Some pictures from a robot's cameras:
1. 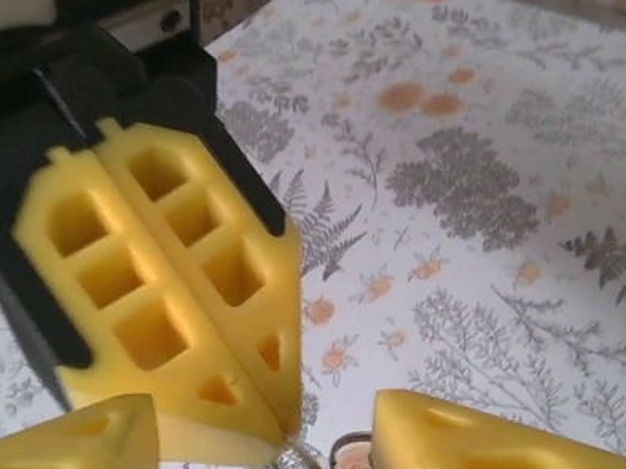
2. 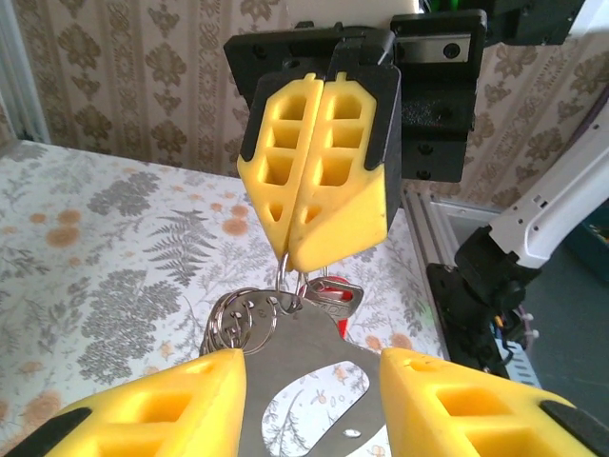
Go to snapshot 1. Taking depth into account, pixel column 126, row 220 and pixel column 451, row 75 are 489 millimetres apart.
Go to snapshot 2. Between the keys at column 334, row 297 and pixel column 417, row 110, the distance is 84 millimetres.
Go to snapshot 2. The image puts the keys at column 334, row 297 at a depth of 135 millimetres.
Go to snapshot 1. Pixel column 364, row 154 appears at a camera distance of 522 millimetres.
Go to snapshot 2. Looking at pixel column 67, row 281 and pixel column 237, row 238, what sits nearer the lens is pixel column 67, row 281.
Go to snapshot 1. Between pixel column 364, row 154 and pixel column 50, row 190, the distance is 431 millimetres.
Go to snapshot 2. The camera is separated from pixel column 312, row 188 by 116 millimetres.
